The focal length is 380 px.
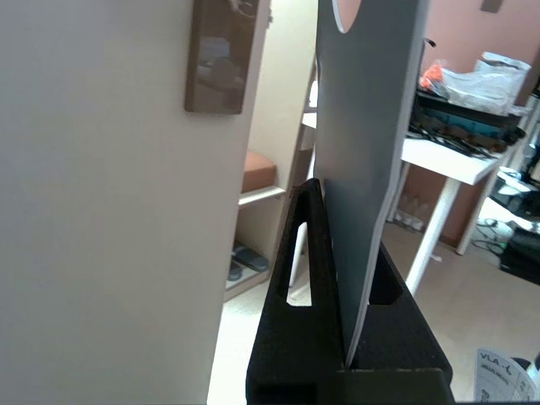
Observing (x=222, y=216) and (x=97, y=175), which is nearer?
(x=97, y=175)

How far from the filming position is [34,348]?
49.7cm

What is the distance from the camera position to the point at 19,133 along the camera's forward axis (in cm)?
38.5

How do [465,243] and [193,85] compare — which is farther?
[465,243]

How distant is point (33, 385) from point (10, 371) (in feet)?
0.141

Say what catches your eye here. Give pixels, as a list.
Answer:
- sign (364, 137)

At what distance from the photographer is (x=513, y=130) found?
138.8cm

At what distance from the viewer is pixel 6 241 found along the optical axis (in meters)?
0.422

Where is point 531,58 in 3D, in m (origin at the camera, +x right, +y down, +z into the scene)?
(1.147, -0.635, 1.597)

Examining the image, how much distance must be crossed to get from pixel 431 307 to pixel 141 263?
138.7cm

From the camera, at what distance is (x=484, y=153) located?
1184mm

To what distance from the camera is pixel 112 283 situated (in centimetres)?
52.0

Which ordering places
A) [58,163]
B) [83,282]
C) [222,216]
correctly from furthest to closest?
1. [222,216]
2. [83,282]
3. [58,163]

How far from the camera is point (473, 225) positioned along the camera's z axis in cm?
193.1

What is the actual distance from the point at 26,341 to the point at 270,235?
1086mm

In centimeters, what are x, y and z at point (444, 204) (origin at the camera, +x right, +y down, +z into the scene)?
(50.7, 0.6, 106.6)

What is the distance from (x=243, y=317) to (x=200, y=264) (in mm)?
843

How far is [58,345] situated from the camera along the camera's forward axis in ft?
1.686
